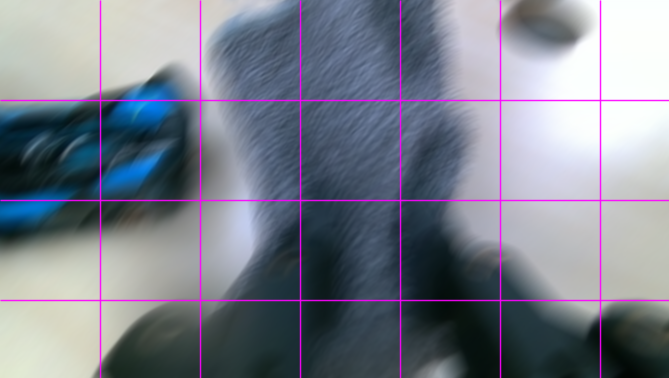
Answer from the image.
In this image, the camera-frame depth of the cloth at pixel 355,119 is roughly 3.8 inches.
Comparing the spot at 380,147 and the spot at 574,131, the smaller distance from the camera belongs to the spot at 380,147.
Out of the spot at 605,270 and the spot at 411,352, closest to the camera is the spot at 411,352.
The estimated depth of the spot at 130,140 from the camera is 6.1 inches.
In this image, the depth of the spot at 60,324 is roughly 5.7 inches.
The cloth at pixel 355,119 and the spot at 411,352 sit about 2.5 inches from each other.
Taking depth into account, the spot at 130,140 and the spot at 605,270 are 8.6 inches apart.
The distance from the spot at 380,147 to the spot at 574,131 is 5.8 inches.
